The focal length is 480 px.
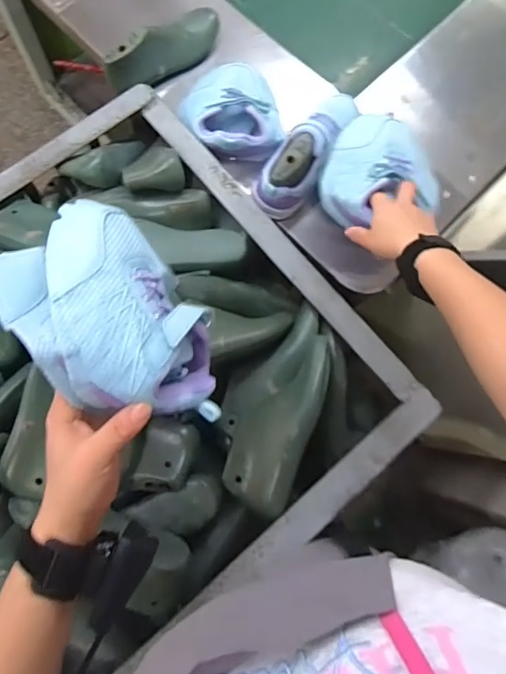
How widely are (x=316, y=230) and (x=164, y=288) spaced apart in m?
0.373

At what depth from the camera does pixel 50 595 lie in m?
0.375

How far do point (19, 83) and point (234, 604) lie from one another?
5.356ft

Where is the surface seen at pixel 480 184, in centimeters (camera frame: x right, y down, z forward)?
(34.9, -24.4, 75.3)

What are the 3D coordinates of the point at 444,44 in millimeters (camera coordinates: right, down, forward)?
(344, -527, 812)

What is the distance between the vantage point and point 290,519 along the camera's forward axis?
0.611 meters

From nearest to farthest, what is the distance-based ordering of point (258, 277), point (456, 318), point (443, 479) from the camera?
point (456, 318) < point (258, 277) < point (443, 479)

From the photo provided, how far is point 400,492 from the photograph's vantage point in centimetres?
140.3

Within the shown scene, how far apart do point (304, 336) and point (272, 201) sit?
189 millimetres

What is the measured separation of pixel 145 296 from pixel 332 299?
13.27 inches

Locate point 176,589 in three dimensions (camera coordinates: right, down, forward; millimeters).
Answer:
(-90, 269, 600)

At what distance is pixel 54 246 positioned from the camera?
0.369 m

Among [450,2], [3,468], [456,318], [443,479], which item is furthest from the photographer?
[443,479]

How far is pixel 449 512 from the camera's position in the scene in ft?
4.421

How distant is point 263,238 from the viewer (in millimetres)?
656

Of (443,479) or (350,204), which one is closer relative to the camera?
(350,204)

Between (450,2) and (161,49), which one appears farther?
(450,2)

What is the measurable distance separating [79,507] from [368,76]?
0.788 metres

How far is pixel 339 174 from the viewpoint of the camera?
66.2 centimetres

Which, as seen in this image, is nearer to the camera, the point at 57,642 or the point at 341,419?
the point at 57,642

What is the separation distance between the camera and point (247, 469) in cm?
62.7

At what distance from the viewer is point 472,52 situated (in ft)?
2.629

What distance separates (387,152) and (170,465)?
19.94 inches
